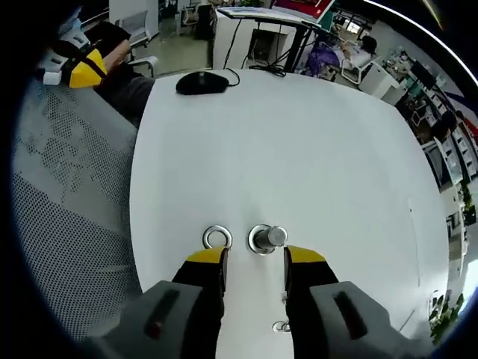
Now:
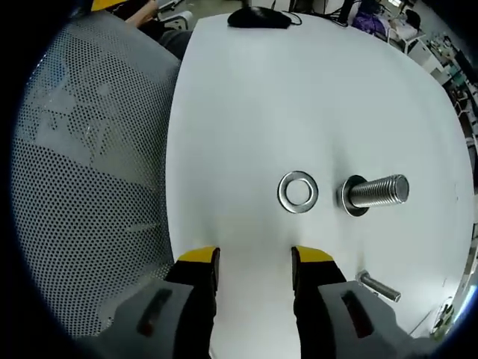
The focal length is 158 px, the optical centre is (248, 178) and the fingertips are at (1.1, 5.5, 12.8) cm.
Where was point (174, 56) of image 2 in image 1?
[132, 123]
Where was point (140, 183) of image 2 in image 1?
[109, 228]
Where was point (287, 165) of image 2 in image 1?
[208, 221]
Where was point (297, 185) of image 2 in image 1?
[216, 234]
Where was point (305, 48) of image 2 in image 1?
[238, 110]
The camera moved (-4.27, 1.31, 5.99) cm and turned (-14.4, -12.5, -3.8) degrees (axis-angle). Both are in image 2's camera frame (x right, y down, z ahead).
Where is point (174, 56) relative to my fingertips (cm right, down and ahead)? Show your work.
Same point in image 1: (132, 123)
Lens distortion: too large to triangulate
Depth by eye ~ 16.2 cm
Right of the camera ~ -11.1 cm
Down from the camera ~ -18.1 cm
From the fingertips = (right, down, depth) - fingertips = (-11.1, -18.1, 16.2) - (1.1, 5.5, 12.8) = (-12.2, -23.6, 3.4) cm
Between the fingers? no
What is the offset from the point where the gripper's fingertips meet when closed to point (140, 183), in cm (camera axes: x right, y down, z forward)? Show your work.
Same point in image 1: (109, 228)
Lens distortion: too large to triangulate
Depth by eye ~ 14.0 cm
Right of the camera ~ -11.7 cm
Down from the camera ~ 0.6 cm
From the fingertips = (right, down, depth) - fingertips = (-11.7, 0.6, 14.0) - (1.1, 5.5, 12.8) = (-12.8, -4.9, 1.2) cm
Between the fingers? no
